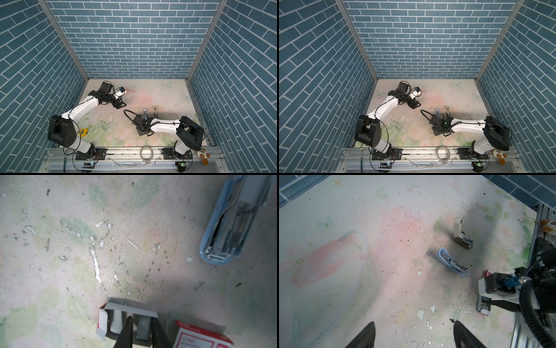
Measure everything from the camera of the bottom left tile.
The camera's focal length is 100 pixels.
What's the depth of the small open white-and-red box at [131, 309] in this frame?
about 9.5 cm
I'm curious how wide the grey staple strip at [143, 329] is.
about 1.2 cm
I'd like to know the distance between the red-printed carton at [199, 336] and the small open white-and-red box at [131, 309].
about 6.4 cm
Tell me how far into the scene the grey staple strip at [143, 329] sits, measured from the camera.
about 9.0 cm
